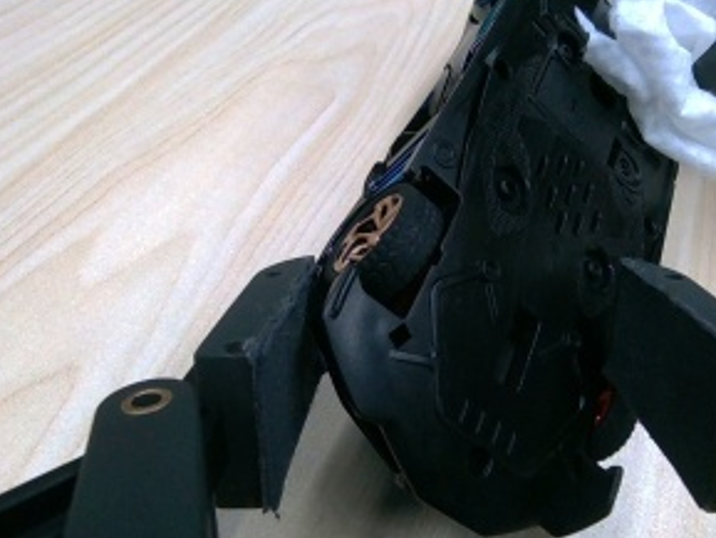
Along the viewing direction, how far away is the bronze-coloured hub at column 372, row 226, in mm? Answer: About 84mm
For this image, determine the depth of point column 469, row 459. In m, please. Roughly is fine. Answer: About 0.08m
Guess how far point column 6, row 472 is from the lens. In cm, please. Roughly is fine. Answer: About 12cm
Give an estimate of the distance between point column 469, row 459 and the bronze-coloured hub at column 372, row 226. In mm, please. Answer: About 38mm
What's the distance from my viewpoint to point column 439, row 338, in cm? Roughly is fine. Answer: About 8cm
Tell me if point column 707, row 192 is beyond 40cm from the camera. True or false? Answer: False
